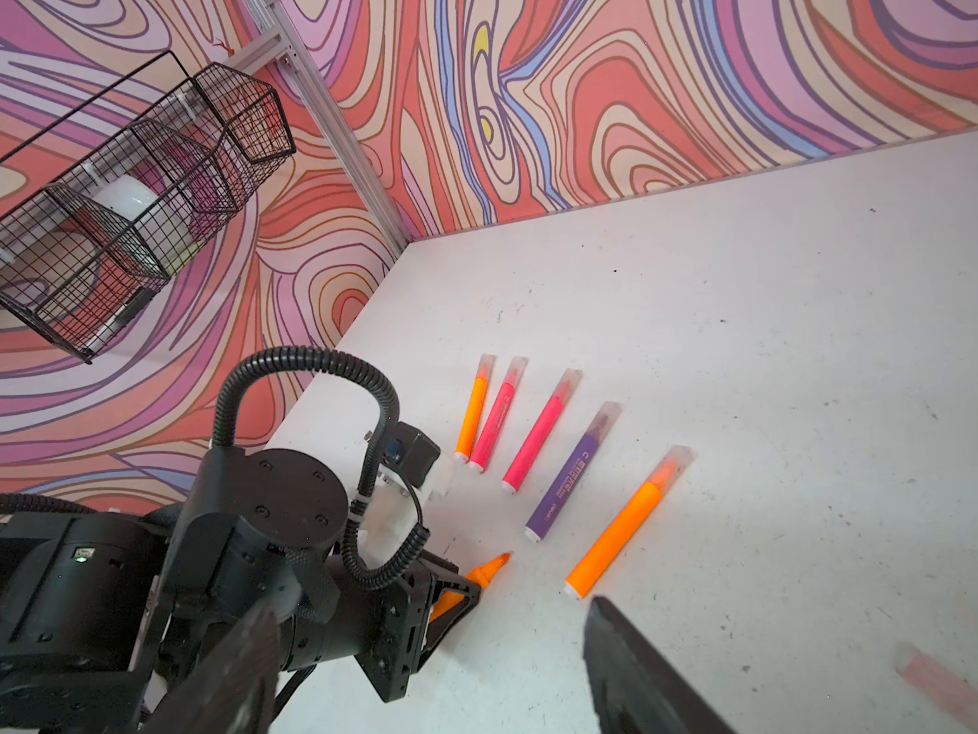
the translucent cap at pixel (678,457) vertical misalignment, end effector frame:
Down: 11.5 cm.
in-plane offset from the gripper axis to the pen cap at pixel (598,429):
Right: 15.1 cm, then down: 12.1 cm.
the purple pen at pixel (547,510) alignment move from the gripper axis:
Right: 9.8 cm, then down: 16.3 cm.
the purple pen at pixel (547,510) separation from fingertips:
28.4 cm.
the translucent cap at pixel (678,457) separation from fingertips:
31.5 cm.
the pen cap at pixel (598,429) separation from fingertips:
32.7 cm.
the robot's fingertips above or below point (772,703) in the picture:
Above.
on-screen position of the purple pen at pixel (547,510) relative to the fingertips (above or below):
Above.
